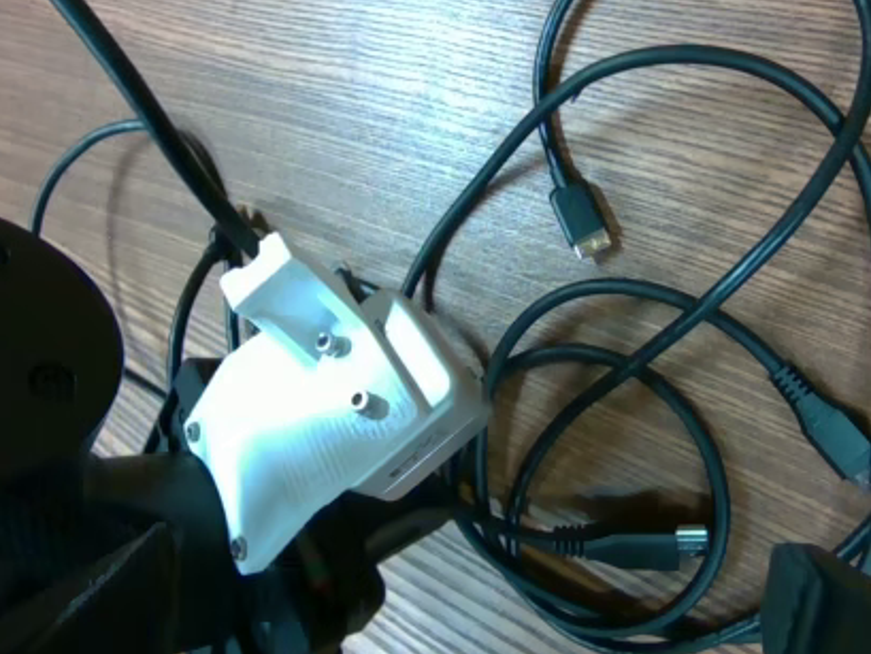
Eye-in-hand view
Query: Estimate the straight-line distance from the gripper tips to the plug at (831, 429). No need to be exact.
Result: 6 inches in a straight line.
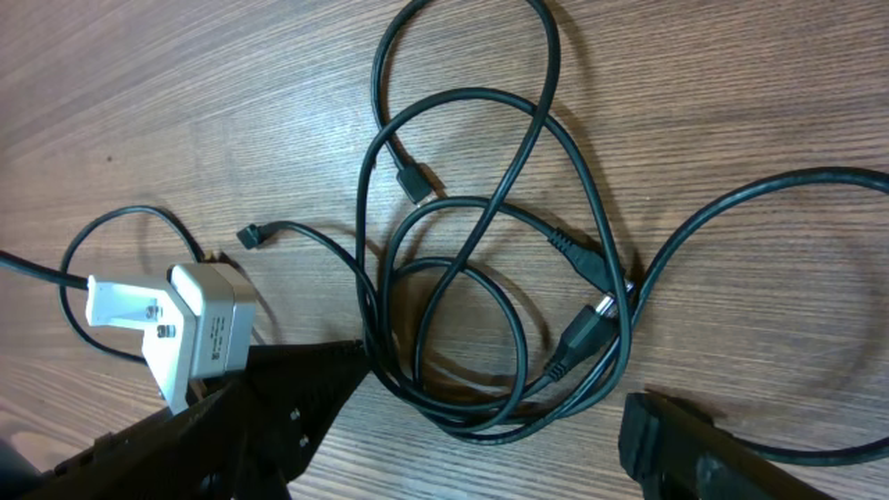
Query: Estimate the straight-line distance from the gripper tips to the small plug at (414, 182). No need to be exact.
Result: 7 inches in a straight line.
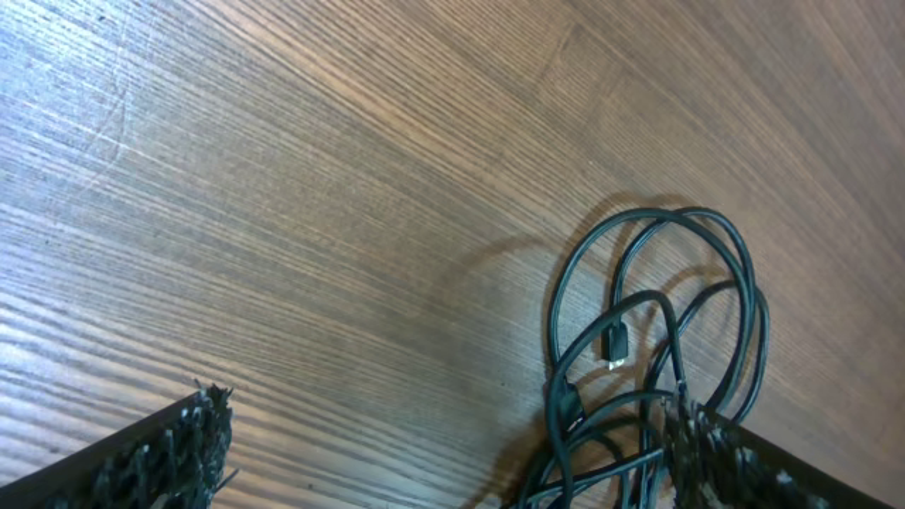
Query: Estimate the straight-line distance from the gripper tips to the black plug at (614, 338). No need to be exact.
Result: 8 inches in a straight line.
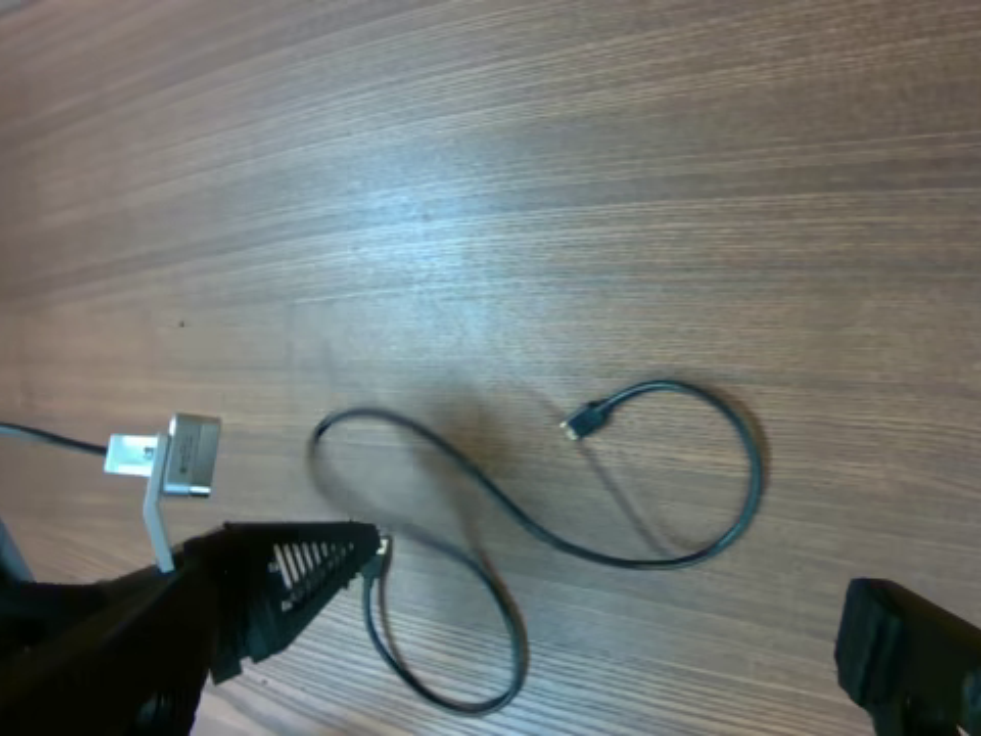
Query: Estimate the straight-line distance from the gripper tips to the small plug at (591, 416). No need to be exact.
Result: 12 inches in a straight line.
